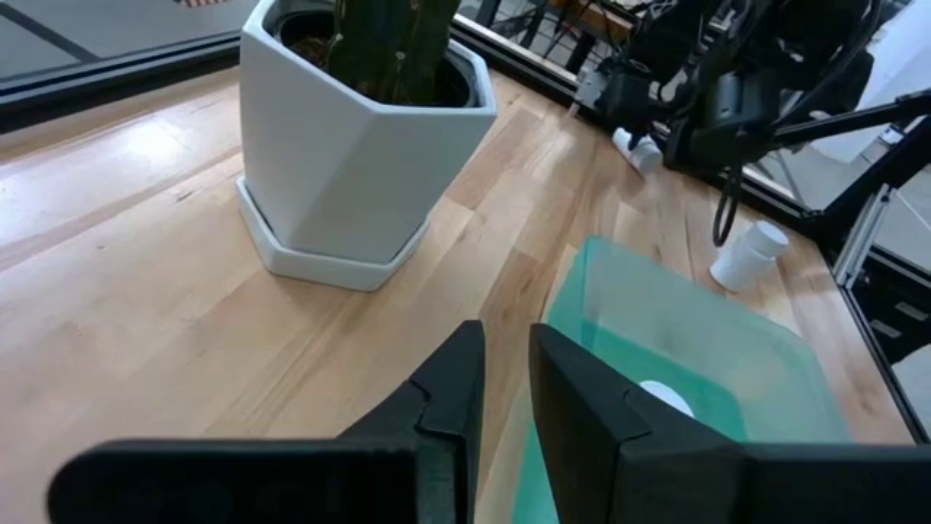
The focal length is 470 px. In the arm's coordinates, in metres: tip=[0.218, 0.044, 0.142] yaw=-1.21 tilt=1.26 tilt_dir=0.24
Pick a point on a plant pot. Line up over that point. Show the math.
Plant pot: at (354, 159)
Going straight down, the gripper lands: below the picture
Gap right in the picture ≈ -0.055 m
Gap up in the picture ≈ 0.137 m
Picture right, in the arm's axes = (cos(yaw), sin(yaw)) = (cos(-1.21), sin(-1.21)) = (0.353, -0.936)
Picture up, in the arm's axes = (-sin(yaw), cos(yaw)) = (0.936, 0.353)
Move = gap right · picture right + gap up · picture up = -0.055 · (0.353, -0.936) + 0.137 · (0.936, 0.353) = (0.109, 0.100) m
Target = tip + move = (0.218, 0.044) + (0.109, 0.100) = (0.327, 0.144) m
Distance to move = √(0.109² + 0.100²) = 0.148 m
Lined up before the move (within 0.02 m)? 0.148 ≥ 0.02, so no
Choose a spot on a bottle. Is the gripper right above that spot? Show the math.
Bottle: at (745, 261)
Going straight down, the gripper lands: below the picture
Gap right in the picture ≈ 0.319 m
Gap up in the picture ≈ 0.289 m
Picture right, in the arm's axes = (cos(yaw), sin(yaw)) = (cos(-1.21), sin(-1.21)) = (0.353, -0.936)
Picture up, in the arm's axes = (-sin(yaw), cos(yaw)) = (0.936, 0.353)
Move = gap right · picture right + gap up · picture up = 0.319 · (0.353, -0.936) + 0.289 · (0.936, 0.353) = (0.383, -0.197) m
Target = tip + move = (0.218, 0.044) + (0.383, -0.197) = (0.601, -0.153) m
Distance to move = √(0.383² + (-0.197)²) = 0.431 m
Lined up (within 0.02 m)? 0.431 ≥ 0.02, so no
